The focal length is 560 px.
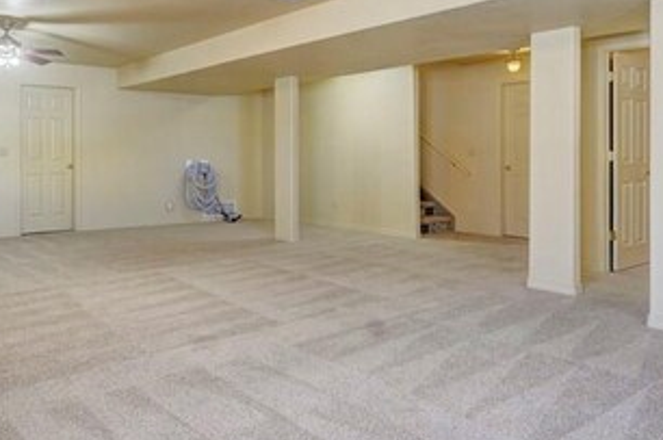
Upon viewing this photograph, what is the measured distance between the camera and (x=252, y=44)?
5.72m

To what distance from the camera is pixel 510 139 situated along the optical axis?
8.56 m

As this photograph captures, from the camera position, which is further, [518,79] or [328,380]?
[518,79]

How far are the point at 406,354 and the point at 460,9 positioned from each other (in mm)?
2436

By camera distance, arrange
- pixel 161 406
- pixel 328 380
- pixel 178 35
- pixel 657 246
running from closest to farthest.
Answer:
pixel 161 406 → pixel 328 380 → pixel 657 246 → pixel 178 35

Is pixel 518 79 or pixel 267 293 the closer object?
pixel 267 293

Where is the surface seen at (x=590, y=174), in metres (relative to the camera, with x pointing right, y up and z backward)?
(2.44, 0.50, -6.24)

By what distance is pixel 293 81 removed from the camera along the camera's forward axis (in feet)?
24.6

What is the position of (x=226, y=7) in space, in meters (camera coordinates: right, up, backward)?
(-0.98, 1.95, -4.86)

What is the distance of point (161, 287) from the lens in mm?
4697

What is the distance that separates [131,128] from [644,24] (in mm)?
6432

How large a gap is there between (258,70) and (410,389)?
4839 mm

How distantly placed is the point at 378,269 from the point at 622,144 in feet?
8.95

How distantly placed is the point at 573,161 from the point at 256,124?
19.5 feet

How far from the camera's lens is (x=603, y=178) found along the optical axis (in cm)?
621

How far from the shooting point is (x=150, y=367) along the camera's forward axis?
9.76ft

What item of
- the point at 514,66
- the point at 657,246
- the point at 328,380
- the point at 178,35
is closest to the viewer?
the point at 328,380

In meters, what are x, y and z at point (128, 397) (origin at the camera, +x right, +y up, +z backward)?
(-0.98, -0.84, -2.60)

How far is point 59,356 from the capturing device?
3.03 metres

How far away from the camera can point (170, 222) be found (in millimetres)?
8863

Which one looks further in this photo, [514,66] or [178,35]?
[514,66]

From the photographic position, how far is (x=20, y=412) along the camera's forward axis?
236 centimetres

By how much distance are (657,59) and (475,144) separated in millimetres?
4587
